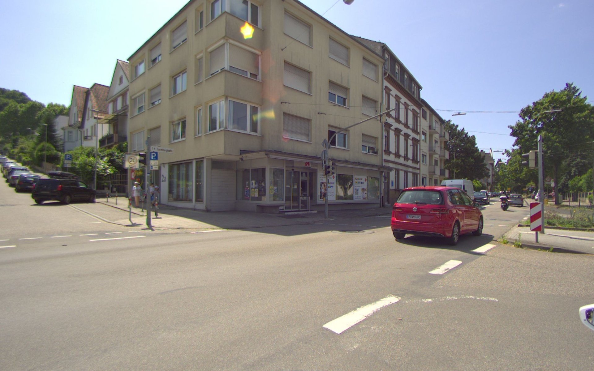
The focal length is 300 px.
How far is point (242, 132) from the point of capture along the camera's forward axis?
54.3 feet

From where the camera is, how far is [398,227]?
26.4 ft

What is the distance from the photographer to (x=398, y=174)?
1213 inches

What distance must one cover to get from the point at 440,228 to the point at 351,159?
1576cm

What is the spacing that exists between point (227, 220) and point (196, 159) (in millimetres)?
5835

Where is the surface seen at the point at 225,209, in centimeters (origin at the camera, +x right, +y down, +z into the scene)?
(-431, 122, 1779)

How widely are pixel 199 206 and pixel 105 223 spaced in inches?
228

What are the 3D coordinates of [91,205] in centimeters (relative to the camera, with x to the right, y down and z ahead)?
(-1265, 105, 1854)

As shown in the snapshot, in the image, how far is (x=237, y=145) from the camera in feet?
53.8

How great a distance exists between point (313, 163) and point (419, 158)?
23.5 metres

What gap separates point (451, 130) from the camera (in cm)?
5511

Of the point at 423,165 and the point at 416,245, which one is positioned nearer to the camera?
the point at 416,245

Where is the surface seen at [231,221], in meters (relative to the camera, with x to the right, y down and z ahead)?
(-3.02, 1.44, 13.62)

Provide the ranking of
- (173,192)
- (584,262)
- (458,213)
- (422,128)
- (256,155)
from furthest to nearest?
(422,128) > (173,192) > (256,155) > (458,213) > (584,262)

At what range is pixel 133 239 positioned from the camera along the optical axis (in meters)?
8.46

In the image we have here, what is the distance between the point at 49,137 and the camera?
2141 inches

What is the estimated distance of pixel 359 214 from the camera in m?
18.7

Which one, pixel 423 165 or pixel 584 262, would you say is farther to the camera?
pixel 423 165

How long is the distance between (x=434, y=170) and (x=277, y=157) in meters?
30.5

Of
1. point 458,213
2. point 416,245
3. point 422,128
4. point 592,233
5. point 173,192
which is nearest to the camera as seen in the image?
point 416,245

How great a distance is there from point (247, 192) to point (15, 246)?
438 inches

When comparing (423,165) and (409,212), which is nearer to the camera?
(409,212)

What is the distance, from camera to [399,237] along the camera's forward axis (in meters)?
8.89
